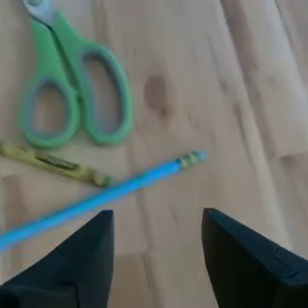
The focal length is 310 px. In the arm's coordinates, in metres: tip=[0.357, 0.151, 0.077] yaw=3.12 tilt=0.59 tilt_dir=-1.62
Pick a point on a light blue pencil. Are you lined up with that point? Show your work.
Light blue pencil: pixel (67, 214)
Going straight down, the gripper lands at: (143, 229)
Gap right in the picture: about -0.046 m
Gap up in the picture: about 0.009 m
Picture right, in the arm's axes = (cos(yaw), sin(yaw)) = (cos(3.12), sin(3.12)) = (-1.000, 0.022)
Picture up, in the arm's axes = (-sin(yaw), cos(yaw)) = (-0.022, -1.000)
Move = gap right * picture right + gap up * picture up = -0.046 * (-1.000, 0.022) + 0.009 * (-0.022, -1.000) = (0.046, -0.010) m
New position = tip + move = (0.357, 0.151) + (0.046, -0.010) = (0.403, 0.141) m
Distance to move = sqrt(0.046^2 + (-0.010)^2) = 0.047 m
Lined up (within 0.02 m)? 0.047 >= 0.02, so no
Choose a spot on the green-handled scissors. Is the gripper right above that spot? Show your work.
Green-handled scissors: pixel (68, 79)
Going straight down, the gripper lands at: (143, 229)
Gap right in the picture: about -0.049 m
Gap up in the picture: about 0.099 m
Picture right, in the arm's axes = (cos(yaw), sin(yaw)) = (cos(3.12), sin(3.12)) = (-1.000, 0.022)
Picture up, in the arm's axes = (-sin(yaw), cos(yaw)) = (-0.022, -1.000)
Move = gap right * picture right + gap up * picture up = -0.049 * (-1.000, 0.022) + 0.099 * (-0.022, -1.000) = (0.047, -0.100) m
New position = tip + move = (0.357, 0.151) + (0.047, -0.100) = (0.404, 0.051) m
Distance to move = sqrt(0.047^2 + (-0.100)^2) = 0.110 m
Lined up (within 0.02 m)? 0.110 >= 0.02, so no
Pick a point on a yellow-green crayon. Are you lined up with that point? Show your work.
Yellow-green crayon: pixel (40, 159)
Going straight down, the gripper lands at: (143, 229)
Gap right in the picture: about -0.064 m
Gap up in the picture: about 0.043 m
Picture right, in the arm's axes = (cos(yaw), sin(yaw)) = (cos(3.12), sin(3.12)) = (-1.000, 0.022)
Picture up, in the arm's axes = (-sin(yaw), cos(yaw)) = (-0.022, -1.000)
Move = gap right * picture right + gap up * picture up = -0.064 * (-1.000, 0.022) + 0.043 * (-0.022, -1.000) = (0.063, -0.044) m
New position = tip + move = (0.357, 0.151) + (0.063, -0.044) = (0.420, 0.107) m
Distance to move = sqrt(0.063^2 + (-0.044)^2) = 0.077 m
Lined up (within 0.02 m)? 0.077 >= 0.02, so no
